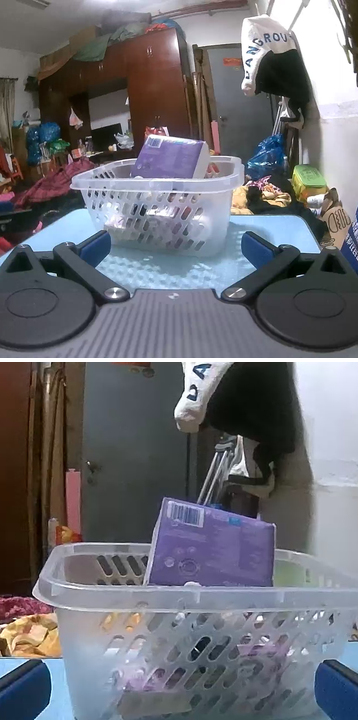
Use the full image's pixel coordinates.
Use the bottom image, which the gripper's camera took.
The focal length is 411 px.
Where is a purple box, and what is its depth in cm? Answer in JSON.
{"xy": [214, 545], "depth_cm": 38.3}
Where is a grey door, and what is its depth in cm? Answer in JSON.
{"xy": [132, 427], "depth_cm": 263.6}
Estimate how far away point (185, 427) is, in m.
1.34
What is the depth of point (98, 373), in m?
2.48
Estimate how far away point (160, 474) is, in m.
2.77
